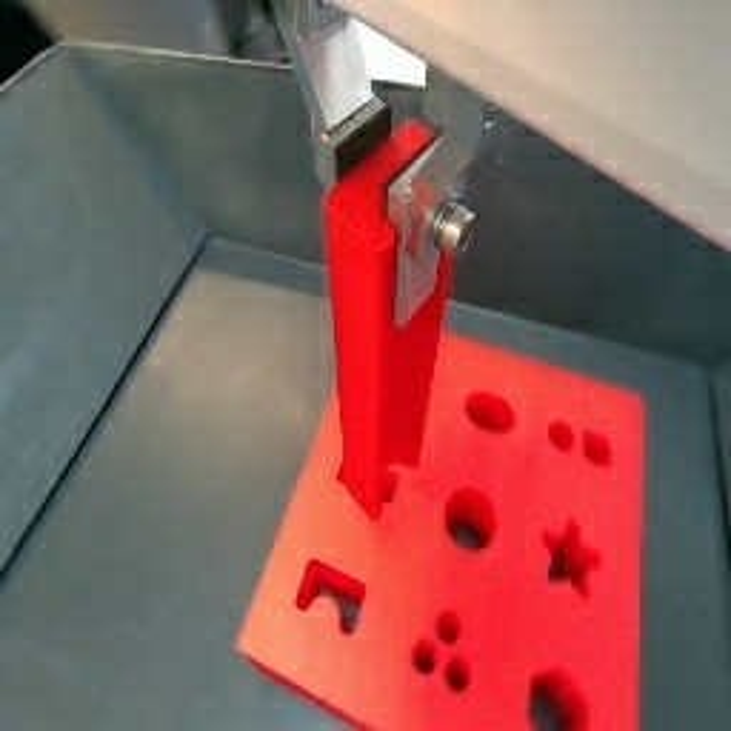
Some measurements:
pixel 523,546 depth from viewpoint: 12 inches.
distance camera to pixel 586,621: 11 inches.
nearer item, pixel 486,404 vs pixel 84,124: Pixel 486,404.
depth to pixel 72,466: 16 inches.
camera range to pixel 643,572: 13 inches.
pixel 629,286 camera depth: 16 inches.
